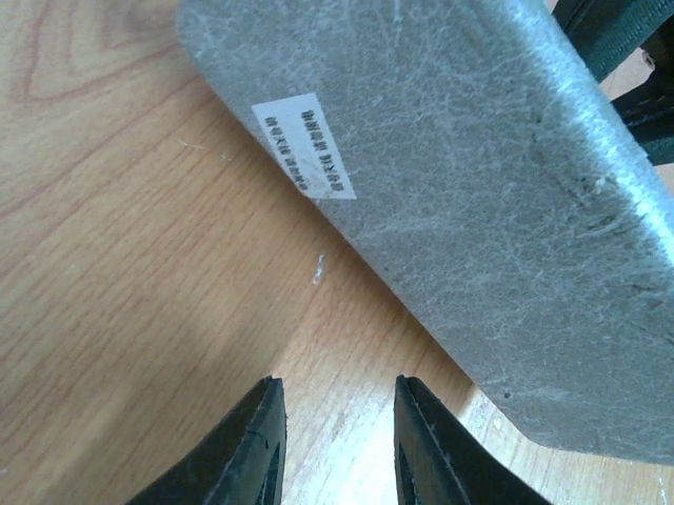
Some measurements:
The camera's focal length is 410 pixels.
The sideways and vertical offset from the gripper's axis to the white label located at (293, 123) is 1.0 centimeters left and 6.0 centimeters up.
The fingertips would come level with the white label located at (293, 123) after a forward move of 1.7 centimeters.
